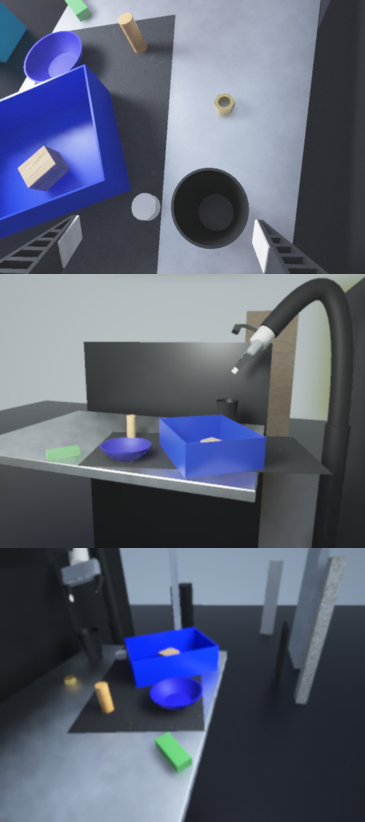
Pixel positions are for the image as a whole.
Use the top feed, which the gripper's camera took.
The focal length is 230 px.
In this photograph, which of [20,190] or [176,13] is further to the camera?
[176,13]

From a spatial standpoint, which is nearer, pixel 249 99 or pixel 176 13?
pixel 249 99

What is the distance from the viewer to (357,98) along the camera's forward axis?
1.304 feet

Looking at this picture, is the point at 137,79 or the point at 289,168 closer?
the point at 289,168

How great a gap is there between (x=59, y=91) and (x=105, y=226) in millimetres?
259

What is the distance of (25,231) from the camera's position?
39.5 centimetres

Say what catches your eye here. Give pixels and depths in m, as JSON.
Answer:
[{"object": "cup", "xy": [210, 208], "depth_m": 0.343}, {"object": "block", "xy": [43, 169], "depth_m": 0.383}, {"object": "bin", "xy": [69, 134], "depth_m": 0.447}, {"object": "nut", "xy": [222, 99], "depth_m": 0.402}, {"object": "cylinder", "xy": [145, 207], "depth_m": 0.343}, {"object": "bowl", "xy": [53, 56], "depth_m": 0.534}]

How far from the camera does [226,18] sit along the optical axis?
1.567 feet

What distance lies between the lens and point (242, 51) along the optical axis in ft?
1.44

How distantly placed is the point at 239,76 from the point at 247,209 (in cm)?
27.0

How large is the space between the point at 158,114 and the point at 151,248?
0.23m

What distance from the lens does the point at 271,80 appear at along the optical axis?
404mm

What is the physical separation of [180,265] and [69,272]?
179 millimetres

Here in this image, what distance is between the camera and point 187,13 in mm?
507

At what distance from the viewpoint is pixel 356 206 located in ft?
1.08

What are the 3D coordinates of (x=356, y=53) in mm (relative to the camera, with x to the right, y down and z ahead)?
(338, -163, 440)

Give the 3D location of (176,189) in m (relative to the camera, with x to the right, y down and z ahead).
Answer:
(-0.006, 0.059, 0.254)

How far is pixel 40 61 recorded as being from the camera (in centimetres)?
52.2
